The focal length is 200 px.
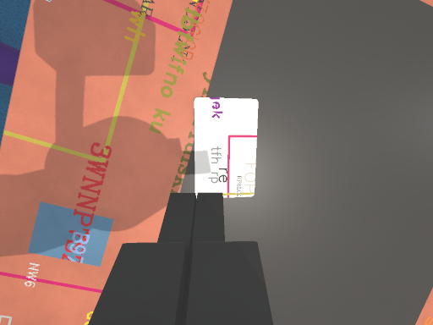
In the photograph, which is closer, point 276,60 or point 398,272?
point 276,60

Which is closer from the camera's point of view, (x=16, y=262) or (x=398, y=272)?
(x=16, y=262)

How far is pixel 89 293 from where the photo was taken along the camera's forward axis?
0.18 meters

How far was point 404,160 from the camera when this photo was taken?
7.94 inches

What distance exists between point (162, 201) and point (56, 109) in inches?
4.23

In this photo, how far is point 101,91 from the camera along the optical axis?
0.16 meters

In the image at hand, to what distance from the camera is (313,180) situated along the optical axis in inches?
7.56

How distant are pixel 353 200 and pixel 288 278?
103 millimetres

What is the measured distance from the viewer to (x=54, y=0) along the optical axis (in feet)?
0.47

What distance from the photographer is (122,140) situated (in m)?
0.16

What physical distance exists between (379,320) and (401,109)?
0.24 m

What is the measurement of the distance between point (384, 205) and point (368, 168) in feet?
0.15

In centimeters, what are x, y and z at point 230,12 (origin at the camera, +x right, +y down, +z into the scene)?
(1.1, -11.7, 15.8)

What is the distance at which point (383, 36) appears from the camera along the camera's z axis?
178 mm

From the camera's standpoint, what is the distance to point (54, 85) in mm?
151

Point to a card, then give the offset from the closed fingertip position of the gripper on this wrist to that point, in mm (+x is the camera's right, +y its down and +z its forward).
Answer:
(225, 146), offset (17, -35, 74)

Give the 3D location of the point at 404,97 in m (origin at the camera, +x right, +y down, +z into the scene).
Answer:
(0.175, -0.061, 0.190)

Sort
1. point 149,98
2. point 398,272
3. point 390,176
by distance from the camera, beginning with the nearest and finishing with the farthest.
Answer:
point 149,98 < point 390,176 < point 398,272
